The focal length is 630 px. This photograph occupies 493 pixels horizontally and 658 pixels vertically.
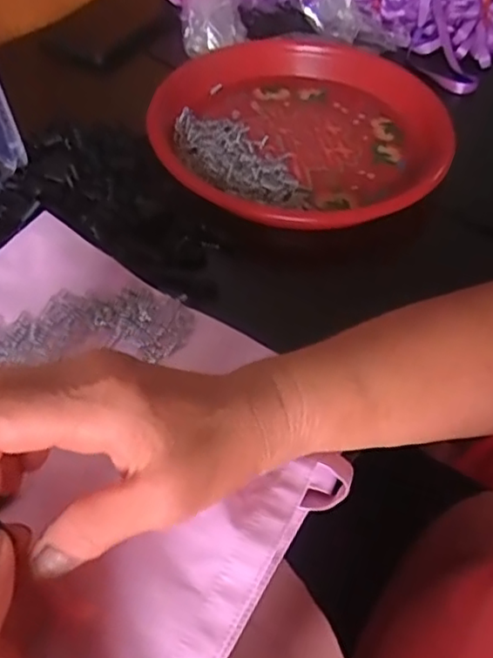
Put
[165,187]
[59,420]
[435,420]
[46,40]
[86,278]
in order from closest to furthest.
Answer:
[59,420]
[435,420]
[86,278]
[165,187]
[46,40]

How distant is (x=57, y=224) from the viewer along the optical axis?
1.358 feet

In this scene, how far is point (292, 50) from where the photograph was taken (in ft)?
1.883

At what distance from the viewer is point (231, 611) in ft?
0.925

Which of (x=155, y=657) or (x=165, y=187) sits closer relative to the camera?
(x=155, y=657)

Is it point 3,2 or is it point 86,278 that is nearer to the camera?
point 86,278

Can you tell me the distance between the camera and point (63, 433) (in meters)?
0.237

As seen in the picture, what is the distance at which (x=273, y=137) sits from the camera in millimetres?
519

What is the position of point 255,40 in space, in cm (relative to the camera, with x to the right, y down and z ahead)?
(0.8, -26.5, 57.7)

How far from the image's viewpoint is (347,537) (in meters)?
0.537

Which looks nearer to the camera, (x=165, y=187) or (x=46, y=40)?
(x=165, y=187)

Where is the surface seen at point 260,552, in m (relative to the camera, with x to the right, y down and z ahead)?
(0.007, 0.103, 0.293)

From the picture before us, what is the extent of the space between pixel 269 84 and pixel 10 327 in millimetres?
326

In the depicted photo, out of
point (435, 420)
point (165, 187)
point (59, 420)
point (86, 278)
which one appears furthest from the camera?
point (165, 187)

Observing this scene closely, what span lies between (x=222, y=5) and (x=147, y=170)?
0.211m

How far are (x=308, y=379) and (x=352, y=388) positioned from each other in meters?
0.021

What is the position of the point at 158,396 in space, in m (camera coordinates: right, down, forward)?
(-0.035, 0.026, 0.251)

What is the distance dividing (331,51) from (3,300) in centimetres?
36.9

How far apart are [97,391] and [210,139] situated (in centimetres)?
32.3

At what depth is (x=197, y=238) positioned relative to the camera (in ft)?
1.451

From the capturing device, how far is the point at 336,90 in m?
0.569

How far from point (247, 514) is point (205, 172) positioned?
271mm

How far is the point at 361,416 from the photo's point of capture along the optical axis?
0.303 metres
